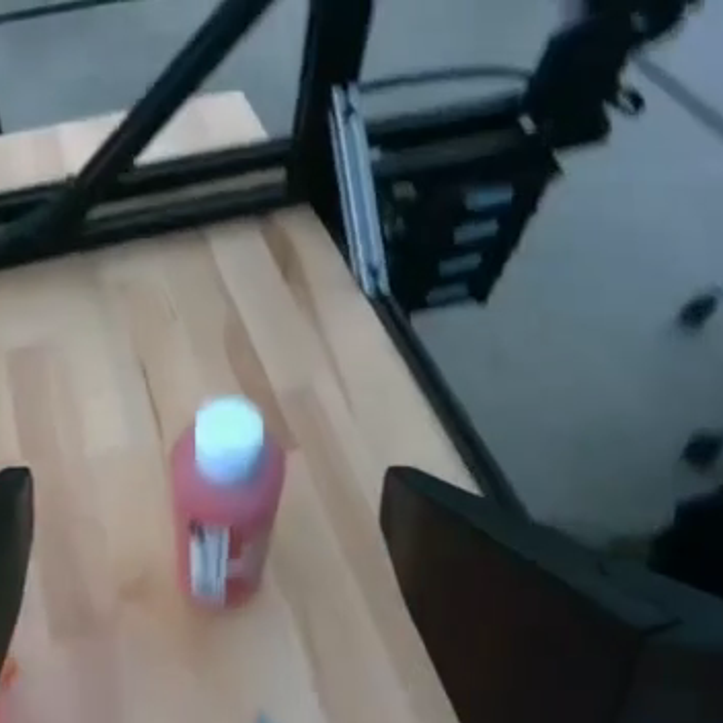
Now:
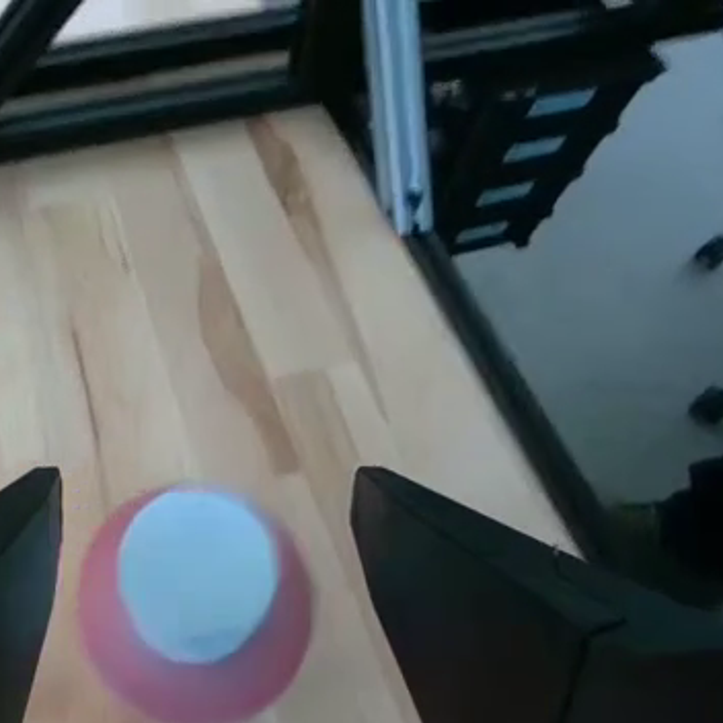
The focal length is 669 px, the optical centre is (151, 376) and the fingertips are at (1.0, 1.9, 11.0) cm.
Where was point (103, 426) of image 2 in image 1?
[164, 424]
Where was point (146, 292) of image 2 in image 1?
[190, 337]
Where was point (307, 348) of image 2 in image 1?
[300, 371]
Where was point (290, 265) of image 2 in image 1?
[289, 318]
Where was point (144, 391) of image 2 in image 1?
[191, 402]
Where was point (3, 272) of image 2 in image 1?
[91, 325]
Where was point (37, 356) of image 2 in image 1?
[117, 380]
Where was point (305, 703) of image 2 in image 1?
[301, 598]
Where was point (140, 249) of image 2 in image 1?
[184, 307]
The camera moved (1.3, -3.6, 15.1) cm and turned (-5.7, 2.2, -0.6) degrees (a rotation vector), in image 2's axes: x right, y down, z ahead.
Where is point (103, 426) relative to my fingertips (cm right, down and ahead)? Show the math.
In image 1: (164, 424)
Lens distortion: small
With the camera's turn undone = (164, 424) rotated by (5.7, -2.2, 0.6) degrees = (138, 357)
Shift in y = 357 - 426 = -69 px
Pixels from centre = 357 - 376 = -19 px
Depth = (focal length * move down - pixels from centre * move ahead) / shift = (669 * (-3.6) - (-19) * 15.1) / (-69) = (-2408.4 - (-286.9)) / (-69) = -2121.5 / (-69) = 30.7 cm
Right of the camera = (x - centre x) * depth / focal length = (103 - 151) * 30.7 / 669 = -2.2 cm
Down from the camera = (y - centre y) * depth / focal length = (426 - 376) * 30.7 / 669 = 2.3 cm
From the fingertips = (right, down, depth) - fingertips = (-2.2, 2.3, 30.7) - (1.0, 1.9, 11.0) = (-3.2, 0.4, 19.7) cm
Would closing now pinch that exact spot? no
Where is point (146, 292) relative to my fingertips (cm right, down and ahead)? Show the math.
In image 1: (190, 337)
Lens distortion: small, but the parallax is too slight for a reliable depth
Depth by eye ~ 33.7 cm
Right of the camera = (x - centre x) * depth / focal length = (146 - 151) * 33.7 / 669 = -0.3 cm
Down from the camera = (y - centre y) * depth / focal length = (292 - 376) * 33.7 / 669 = -4.2 cm
From the fingertips = (right, down, depth) - fingertips = (-0.3, -4.2, 33.7) - (1.0, 1.9, 11.0) = (-1.3, -6.1, 22.7) cm
Would closing now pinch that exact spot? no
